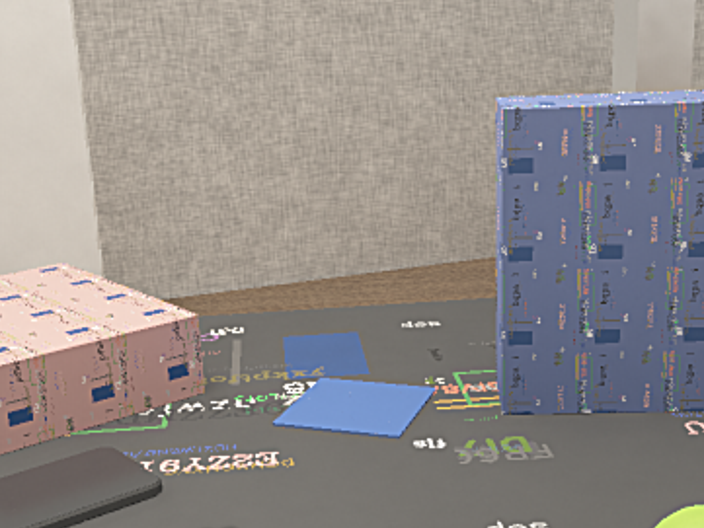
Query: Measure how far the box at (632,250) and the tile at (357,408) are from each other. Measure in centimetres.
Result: 20.9 centimeters.
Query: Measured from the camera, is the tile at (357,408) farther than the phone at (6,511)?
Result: Yes.
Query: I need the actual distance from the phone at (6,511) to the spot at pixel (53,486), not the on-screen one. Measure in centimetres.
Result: 3.5 centimeters.
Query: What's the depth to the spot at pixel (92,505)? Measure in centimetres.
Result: 60.7 centimeters.
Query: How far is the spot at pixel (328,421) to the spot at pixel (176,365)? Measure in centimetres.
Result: 12.2 centimeters.
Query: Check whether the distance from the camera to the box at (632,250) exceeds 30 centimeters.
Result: Yes.
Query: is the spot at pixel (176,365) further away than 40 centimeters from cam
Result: Yes.
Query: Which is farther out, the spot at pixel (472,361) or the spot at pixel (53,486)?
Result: The spot at pixel (472,361).
